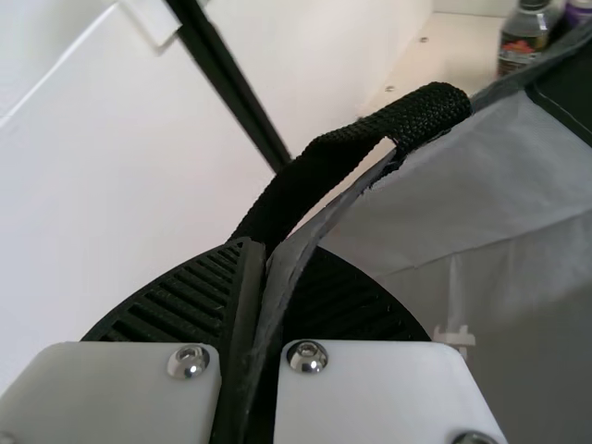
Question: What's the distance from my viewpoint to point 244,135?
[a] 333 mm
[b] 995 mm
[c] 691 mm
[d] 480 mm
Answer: d

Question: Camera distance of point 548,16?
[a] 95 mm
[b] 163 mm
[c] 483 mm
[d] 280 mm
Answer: c

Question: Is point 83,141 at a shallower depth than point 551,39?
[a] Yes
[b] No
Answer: a

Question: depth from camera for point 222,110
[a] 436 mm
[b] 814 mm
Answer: a

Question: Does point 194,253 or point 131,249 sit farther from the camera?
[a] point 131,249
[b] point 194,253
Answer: b

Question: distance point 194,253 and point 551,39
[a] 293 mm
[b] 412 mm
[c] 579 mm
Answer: c

